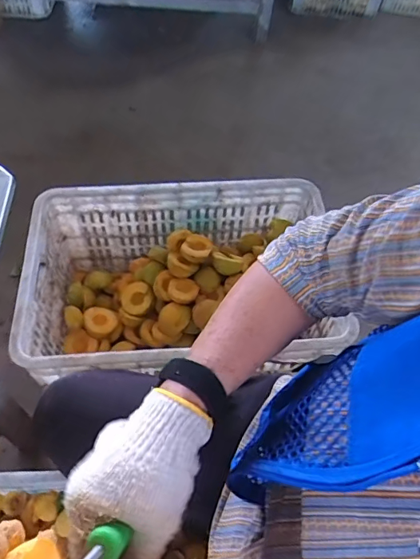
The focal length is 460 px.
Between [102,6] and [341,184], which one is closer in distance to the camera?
[341,184]

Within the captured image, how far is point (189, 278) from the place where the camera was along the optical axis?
0.895 m

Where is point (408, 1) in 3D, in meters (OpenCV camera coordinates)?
(0.696, -0.978, 1.632)

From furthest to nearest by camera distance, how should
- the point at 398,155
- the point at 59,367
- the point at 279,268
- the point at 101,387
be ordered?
the point at 398,155
the point at 59,367
the point at 101,387
the point at 279,268

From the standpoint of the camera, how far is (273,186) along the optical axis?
0.872 m

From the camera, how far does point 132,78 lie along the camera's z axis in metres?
1.429

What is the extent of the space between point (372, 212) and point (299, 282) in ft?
0.253

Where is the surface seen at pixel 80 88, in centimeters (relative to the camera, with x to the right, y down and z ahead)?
(-41.9, -61.9, 148.3)

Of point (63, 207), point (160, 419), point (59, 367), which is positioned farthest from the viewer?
point (63, 207)

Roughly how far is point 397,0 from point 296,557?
1.850 metres

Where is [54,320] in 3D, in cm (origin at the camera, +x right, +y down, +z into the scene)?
(-28.7, 7.5, 84.4)

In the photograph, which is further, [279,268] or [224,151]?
[224,151]

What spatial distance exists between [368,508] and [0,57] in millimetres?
1638

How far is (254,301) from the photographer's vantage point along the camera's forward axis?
14.70 inches

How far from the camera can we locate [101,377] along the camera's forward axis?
551 millimetres

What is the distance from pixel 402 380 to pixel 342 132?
1.293m

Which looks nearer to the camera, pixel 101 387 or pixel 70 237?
pixel 101 387

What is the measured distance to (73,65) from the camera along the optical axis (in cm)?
144.3

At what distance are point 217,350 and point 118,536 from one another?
14.0cm

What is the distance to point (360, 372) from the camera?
300mm

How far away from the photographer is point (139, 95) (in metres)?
1.466

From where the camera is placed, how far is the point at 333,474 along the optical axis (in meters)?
0.287

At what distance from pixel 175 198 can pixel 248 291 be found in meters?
0.521
